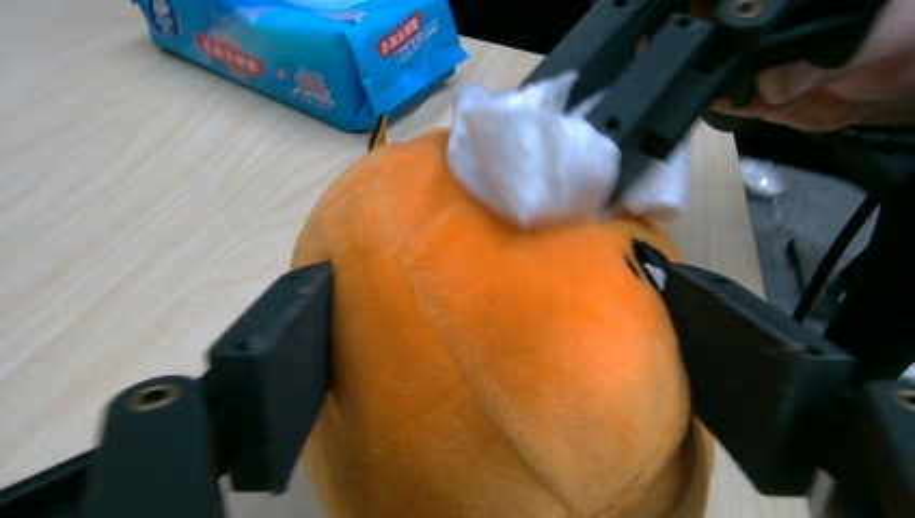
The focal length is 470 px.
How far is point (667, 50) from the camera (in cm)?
8.7
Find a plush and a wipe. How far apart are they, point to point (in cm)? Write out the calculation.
Plush: pixel (506, 411), depth ≈ 6.6 cm
Wipe: pixel (531, 158), depth ≈ 8.3 cm
Gap across the image ≈ 4.0 cm
Depth gap = 8.3 - 6.6 = 1.7 cm
Distance = √(gap across the image² + depth gap²) = √(4.0² + 1.7²) = 4.3 cm
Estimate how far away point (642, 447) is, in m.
0.068
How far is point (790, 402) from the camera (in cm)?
6.4
